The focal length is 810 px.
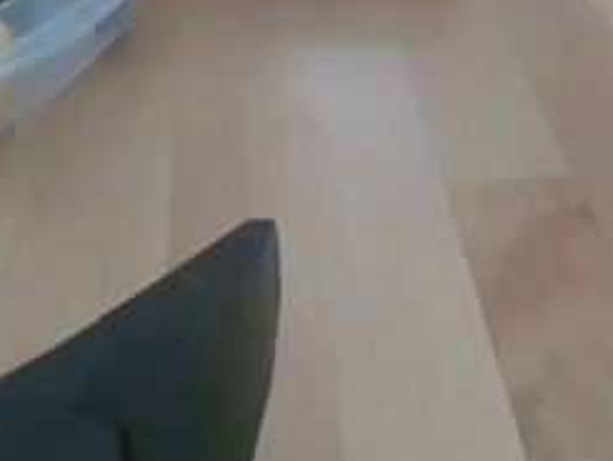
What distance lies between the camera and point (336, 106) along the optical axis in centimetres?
30.6

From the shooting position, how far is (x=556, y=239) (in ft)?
0.850

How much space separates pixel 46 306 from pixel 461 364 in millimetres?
120

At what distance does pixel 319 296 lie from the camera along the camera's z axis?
0.806ft

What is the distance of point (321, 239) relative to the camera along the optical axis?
0.261 metres

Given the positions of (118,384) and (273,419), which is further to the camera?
(273,419)

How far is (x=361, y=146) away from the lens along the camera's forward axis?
0.290 m

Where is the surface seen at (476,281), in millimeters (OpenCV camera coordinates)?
(52, 15, 248)

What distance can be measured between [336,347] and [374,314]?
0.051 feet

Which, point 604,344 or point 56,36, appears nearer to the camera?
point 604,344

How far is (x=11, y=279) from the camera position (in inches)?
9.93

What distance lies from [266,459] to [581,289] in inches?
4.20

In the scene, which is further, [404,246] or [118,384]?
[404,246]

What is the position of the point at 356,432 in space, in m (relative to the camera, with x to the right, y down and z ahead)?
(0.013, 0.051, 0.216)

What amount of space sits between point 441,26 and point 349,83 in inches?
2.29

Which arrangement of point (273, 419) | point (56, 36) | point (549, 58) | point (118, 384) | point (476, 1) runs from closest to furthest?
point (118, 384) → point (273, 419) → point (56, 36) → point (549, 58) → point (476, 1)

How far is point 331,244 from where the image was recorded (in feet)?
0.850

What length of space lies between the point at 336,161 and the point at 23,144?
11.0 centimetres

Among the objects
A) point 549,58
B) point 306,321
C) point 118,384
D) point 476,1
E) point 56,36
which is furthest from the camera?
point 476,1

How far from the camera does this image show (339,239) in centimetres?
26.1

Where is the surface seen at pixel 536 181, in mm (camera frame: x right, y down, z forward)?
(80, -17, 277)

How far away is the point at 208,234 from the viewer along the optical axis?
26.3 centimetres

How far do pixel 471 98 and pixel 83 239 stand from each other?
0.150m
